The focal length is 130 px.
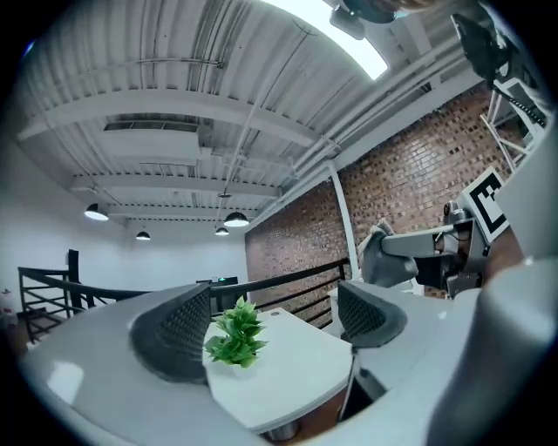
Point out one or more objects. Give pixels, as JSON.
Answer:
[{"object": "plant", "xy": [234, 335]}]

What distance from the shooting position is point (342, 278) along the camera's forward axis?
70.32 inches
